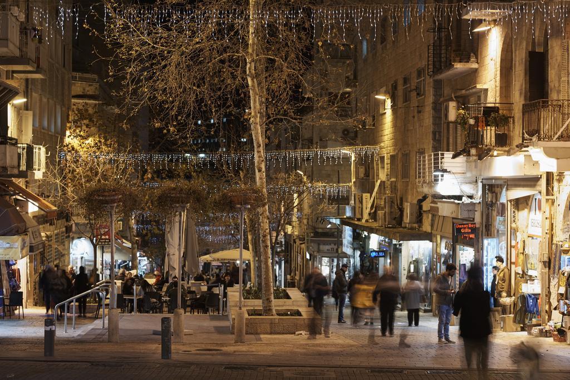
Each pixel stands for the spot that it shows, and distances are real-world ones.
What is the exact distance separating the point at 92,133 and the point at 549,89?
96.2 feet

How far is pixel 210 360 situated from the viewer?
13930 mm

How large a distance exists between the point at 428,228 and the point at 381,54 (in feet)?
36.1

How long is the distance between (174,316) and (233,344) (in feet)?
4.82

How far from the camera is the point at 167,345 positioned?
1391 centimetres

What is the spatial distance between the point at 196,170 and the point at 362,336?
101 feet

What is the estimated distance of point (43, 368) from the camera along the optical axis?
1278cm

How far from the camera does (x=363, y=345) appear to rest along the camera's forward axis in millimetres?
16359

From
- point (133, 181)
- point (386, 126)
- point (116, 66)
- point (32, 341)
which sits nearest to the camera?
point (32, 341)

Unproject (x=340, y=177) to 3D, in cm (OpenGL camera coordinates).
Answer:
(376, 86, -5219)

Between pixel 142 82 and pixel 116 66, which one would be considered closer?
pixel 142 82

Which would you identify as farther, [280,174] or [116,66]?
[116,66]

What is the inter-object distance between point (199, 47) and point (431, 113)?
12.9 meters

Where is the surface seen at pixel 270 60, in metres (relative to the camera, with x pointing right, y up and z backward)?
(-0.39, 3.57, -21.42)

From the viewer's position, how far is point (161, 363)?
13.6m

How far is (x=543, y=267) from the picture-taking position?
750 inches

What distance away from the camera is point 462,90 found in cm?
2589

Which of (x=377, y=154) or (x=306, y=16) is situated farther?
(x=377, y=154)

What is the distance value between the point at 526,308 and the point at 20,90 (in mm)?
18111

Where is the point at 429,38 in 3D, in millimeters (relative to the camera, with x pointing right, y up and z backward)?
(5447, 5709, -29312)

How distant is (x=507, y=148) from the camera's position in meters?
21.7

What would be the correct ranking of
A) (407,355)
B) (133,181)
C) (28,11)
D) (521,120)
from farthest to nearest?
(133,181) → (28,11) → (521,120) → (407,355)

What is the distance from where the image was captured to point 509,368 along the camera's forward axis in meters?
13.1
